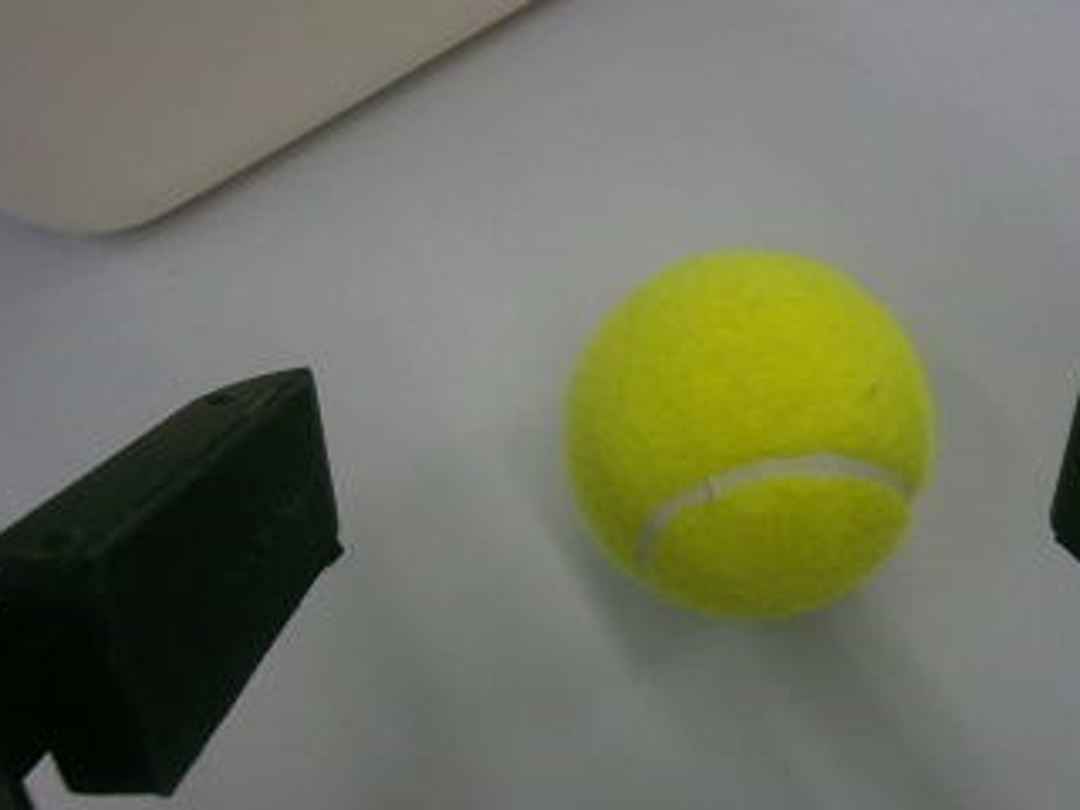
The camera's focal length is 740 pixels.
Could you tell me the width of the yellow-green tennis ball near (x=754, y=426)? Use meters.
Something like 0.06 m.

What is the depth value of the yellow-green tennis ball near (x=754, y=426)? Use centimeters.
The camera is 11 cm from the yellow-green tennis ball near (x=754, y=426).

